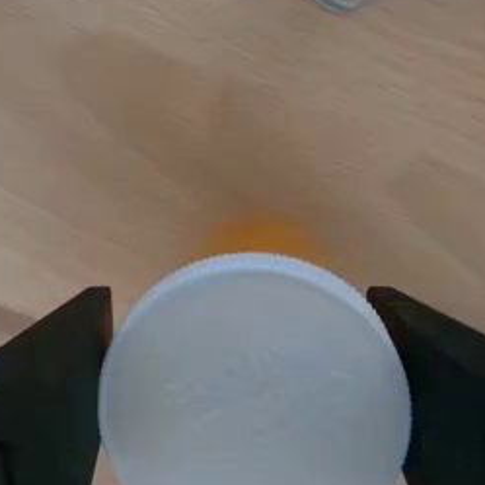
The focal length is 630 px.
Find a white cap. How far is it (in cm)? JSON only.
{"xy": [258, 402], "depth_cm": 8.8}
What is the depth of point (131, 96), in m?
0.17
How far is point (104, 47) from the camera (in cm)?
16.6
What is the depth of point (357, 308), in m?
0.09
